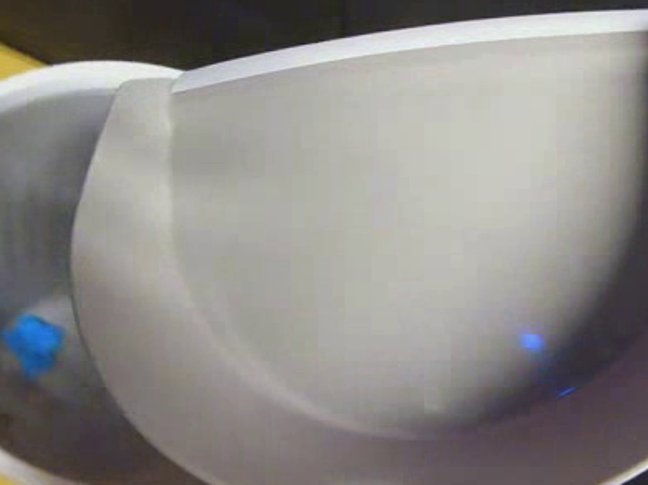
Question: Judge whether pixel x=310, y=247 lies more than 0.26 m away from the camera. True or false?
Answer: False

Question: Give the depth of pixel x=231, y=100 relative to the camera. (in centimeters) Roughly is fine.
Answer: 18 cm

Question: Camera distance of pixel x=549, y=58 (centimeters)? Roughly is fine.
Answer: 14 cm

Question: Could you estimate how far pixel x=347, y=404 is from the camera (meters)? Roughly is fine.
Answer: 0.15 m

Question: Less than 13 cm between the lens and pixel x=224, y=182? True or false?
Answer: False

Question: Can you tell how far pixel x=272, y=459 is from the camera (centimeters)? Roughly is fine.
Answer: 13 cm

